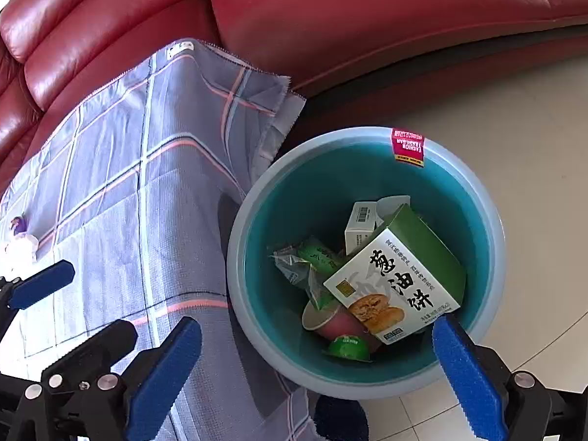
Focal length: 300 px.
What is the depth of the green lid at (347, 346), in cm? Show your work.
Real span ≈ 4.1 cm
Opposite edges: (329, 344), (369, 350)
Apparent span = √((369 − 329)² + (350 − 344)²) = 40 px
Distance from the camera = focal length × real span / apparent span = 300 × 4.1 / 40 = 30.8 cm
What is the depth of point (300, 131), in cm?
55.4
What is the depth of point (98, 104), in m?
0.341
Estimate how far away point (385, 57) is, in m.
0.443
